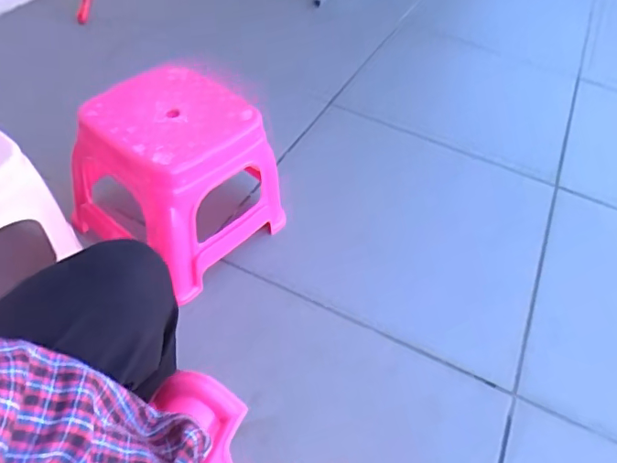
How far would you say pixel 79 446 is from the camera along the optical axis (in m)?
0.279

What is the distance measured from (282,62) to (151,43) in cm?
45.4

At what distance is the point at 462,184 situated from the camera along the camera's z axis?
1100mm

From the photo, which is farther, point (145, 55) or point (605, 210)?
point (145, 55)

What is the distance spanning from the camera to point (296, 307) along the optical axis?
2.827 feet

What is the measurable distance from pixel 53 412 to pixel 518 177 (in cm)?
104.7

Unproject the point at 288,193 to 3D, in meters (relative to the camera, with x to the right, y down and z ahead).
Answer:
(-0.043, -0.084, 1.131)

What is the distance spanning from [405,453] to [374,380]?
0.110 m

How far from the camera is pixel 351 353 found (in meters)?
0.809

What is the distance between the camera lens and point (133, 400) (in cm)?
34.0

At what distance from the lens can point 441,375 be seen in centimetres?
78.6

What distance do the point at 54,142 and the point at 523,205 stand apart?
1340 mm

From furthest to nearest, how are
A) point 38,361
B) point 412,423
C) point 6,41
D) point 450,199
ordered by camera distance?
point 6,41 > point 450,199 > point 412,423 > point 38,361

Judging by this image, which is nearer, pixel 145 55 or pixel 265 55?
pixel 145 55

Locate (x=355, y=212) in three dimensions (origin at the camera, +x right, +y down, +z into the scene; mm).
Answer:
(102, -41, 1108)

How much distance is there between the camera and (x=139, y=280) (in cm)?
36.0

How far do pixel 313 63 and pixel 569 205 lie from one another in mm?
1078

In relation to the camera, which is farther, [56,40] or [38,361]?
[56,40]

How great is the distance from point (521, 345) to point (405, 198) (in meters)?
0.380

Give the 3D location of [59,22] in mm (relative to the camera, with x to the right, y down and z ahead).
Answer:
(-657, -551, 1351)

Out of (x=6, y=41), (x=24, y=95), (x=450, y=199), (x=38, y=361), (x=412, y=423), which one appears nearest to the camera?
(x=38, y=361)

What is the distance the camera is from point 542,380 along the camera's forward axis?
2.832 feet

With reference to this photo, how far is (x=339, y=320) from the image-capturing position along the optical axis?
2.795 feet
